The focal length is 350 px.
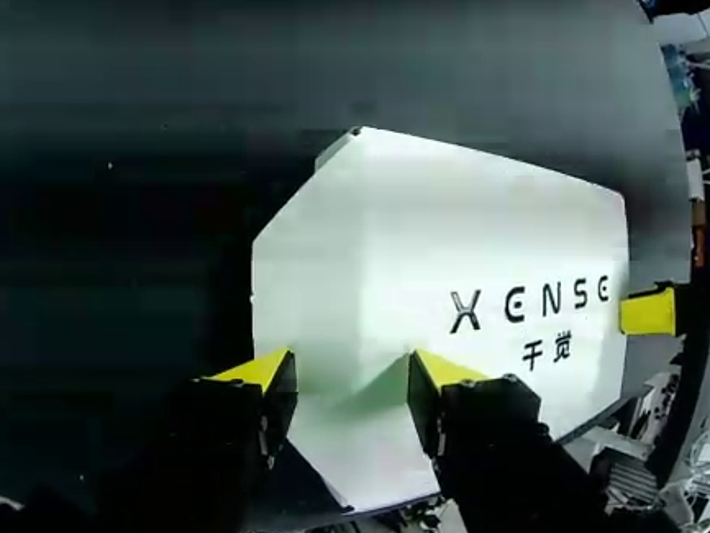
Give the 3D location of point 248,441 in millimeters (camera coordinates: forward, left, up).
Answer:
(67, 23, -39)

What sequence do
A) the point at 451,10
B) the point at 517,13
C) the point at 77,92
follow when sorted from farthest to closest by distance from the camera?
the point at 517,13 → the point at 451,10 → the point at 77,92

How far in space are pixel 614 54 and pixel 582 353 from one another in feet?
1.17

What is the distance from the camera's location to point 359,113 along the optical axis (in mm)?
148

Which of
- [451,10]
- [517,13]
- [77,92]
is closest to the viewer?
[77,92]

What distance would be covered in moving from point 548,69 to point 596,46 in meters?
0.14

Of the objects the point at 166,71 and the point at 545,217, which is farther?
the point at 545,217

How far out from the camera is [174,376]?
0.408ft

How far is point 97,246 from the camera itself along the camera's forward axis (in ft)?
0.36

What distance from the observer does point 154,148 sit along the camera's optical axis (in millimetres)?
116

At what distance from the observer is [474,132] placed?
0.17 metres

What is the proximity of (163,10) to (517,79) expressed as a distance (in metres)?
0.21

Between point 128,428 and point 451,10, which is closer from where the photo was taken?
point 128,428

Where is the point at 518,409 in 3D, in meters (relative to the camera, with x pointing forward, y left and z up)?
(0.074, -0.040, -0.036)

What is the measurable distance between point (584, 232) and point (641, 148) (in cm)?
26.3

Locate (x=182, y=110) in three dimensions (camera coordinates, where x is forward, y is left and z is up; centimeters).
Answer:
(11.9, 7.1, 6.2)

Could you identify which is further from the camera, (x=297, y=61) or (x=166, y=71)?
(x=297, y=61)

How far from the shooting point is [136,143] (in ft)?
0.37

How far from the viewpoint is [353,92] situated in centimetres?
14.6

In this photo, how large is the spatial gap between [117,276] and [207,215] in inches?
1.79

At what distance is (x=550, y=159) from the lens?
0.20 metres

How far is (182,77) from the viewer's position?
4.62 inches

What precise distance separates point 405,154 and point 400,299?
49 millimetres
